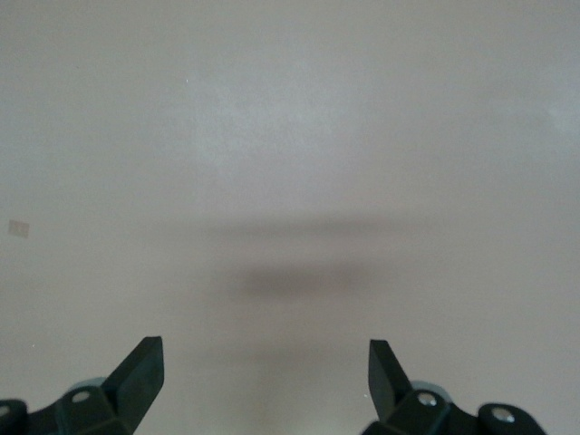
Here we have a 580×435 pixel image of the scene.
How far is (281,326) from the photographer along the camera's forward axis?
57.2 centimetres

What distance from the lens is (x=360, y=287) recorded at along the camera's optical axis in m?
0.567

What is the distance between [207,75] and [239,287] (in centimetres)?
32.6

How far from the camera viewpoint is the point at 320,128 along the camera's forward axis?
20.77 inches

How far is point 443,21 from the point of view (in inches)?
20.09

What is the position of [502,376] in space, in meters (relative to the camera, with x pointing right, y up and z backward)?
(0.361, -0.271, -0.596)

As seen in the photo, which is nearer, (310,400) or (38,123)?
(38,123)

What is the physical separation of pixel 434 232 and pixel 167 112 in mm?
451

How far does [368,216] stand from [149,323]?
15.38 inches

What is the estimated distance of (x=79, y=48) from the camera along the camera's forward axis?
500mm

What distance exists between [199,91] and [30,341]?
0.483 meters

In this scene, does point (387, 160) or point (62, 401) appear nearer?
point (62, 401)

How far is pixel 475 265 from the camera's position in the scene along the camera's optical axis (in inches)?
22.35

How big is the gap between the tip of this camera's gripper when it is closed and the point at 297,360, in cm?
45.4

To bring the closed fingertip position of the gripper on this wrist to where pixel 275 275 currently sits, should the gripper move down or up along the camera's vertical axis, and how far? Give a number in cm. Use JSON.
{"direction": "down", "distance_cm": 3.0}

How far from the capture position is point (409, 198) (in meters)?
0.548

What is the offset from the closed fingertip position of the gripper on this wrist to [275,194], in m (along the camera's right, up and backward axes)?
(-0.014, 0.097, -0.377)

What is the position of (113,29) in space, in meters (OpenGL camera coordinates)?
(-0.256, 0.272, -0.498)

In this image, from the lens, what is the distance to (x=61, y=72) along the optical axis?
50.4 cm

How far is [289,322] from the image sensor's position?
57.2 cm

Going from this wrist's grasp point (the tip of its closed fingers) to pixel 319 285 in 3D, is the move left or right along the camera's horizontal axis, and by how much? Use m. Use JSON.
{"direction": "right", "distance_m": 0.054}

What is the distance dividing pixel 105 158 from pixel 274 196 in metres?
0.260

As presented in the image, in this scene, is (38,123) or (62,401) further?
(38,123)

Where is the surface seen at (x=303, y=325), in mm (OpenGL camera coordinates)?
(18, -175, -573)

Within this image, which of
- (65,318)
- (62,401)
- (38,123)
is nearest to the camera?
(62,401)

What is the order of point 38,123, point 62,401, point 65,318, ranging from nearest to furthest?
point 62,401
point 38,123
point 65,318

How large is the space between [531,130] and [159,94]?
56.9 cm
